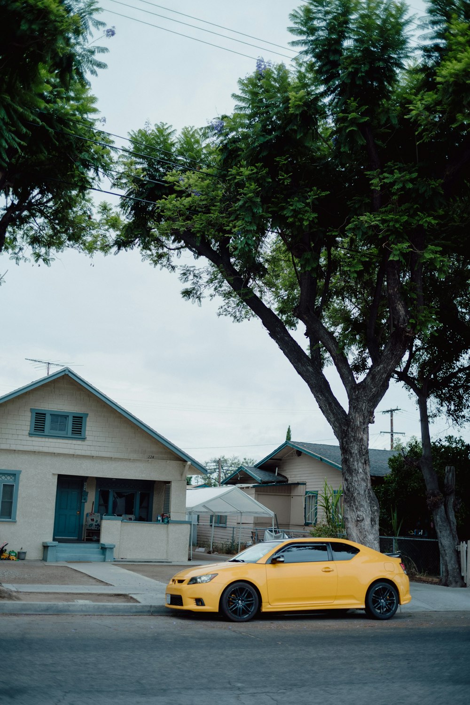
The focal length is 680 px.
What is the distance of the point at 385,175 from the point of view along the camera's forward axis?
14625 mm

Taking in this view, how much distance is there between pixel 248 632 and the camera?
1031cm

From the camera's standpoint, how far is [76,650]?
8.15 metres

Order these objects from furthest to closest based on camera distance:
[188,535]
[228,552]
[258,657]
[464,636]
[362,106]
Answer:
1. [228,552]
2. [188,535]
3. [362,106]
4. [464,636]
5. [258,657]

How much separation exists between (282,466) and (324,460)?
519 cm

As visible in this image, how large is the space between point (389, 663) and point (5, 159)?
931 cm

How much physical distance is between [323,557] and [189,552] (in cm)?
1571

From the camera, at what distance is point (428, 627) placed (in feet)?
38.4

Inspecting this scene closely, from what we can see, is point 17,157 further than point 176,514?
No

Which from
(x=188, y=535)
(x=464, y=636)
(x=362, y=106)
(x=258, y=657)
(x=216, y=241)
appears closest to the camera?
(x=258, y=657)

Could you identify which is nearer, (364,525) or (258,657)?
(258,657)

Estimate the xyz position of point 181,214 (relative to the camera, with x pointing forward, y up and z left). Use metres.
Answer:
(17.59, 3.59, 1.39)

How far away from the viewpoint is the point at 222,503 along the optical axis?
2736 cm

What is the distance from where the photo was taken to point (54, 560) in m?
21.7

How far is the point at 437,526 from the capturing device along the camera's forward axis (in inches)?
768

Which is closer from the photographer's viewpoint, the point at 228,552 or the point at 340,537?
the point at 340,537

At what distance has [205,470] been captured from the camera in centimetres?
2459

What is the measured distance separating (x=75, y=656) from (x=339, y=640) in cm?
396

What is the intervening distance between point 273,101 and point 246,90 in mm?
887

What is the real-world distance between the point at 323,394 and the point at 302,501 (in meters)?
16.4

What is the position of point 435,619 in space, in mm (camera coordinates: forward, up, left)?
(12984, -5107, -3832)

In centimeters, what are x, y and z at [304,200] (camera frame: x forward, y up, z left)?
(1562, 348, -159)

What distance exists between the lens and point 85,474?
23.3m
